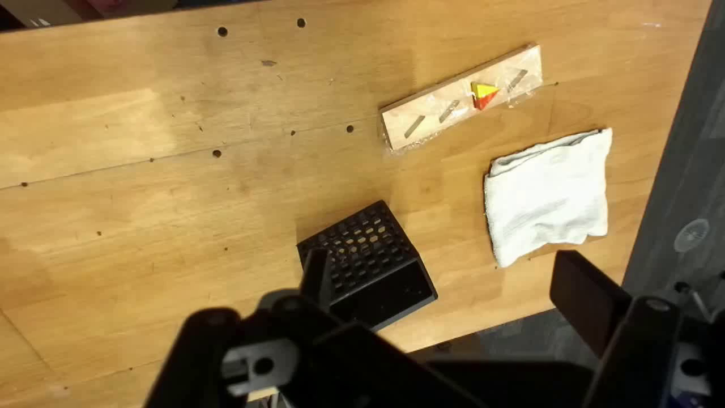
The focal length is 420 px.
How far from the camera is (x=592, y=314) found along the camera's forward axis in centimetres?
13.3

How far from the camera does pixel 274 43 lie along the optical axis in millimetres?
438

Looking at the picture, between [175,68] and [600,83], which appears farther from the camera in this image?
[600,83]

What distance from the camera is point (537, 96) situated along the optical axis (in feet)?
1.852

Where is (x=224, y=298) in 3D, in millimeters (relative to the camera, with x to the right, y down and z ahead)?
(-197, 129, 582)

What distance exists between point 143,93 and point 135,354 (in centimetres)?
37.5

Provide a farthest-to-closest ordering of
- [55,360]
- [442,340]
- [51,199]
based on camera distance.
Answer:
[442,340], [55,360], [51,199]

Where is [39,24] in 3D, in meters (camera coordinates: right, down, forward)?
(-0.302, -0.170, 0.387)

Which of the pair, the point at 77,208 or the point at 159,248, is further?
the point at 159,248

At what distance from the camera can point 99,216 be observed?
477mm

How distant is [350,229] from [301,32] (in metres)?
0.243

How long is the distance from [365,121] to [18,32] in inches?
13.55

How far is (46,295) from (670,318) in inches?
24.36

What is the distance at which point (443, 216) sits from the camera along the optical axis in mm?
623

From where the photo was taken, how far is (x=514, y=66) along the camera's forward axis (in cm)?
51.4

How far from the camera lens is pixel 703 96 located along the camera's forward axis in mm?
1867

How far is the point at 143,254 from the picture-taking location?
1.694 ft

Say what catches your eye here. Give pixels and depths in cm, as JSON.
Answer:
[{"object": "pale wooden strip", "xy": [419, 107], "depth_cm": 50.5}, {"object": "towel", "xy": [549, 198], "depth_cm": 65.2}, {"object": "black box", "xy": [362, 246], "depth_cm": 50.5}]
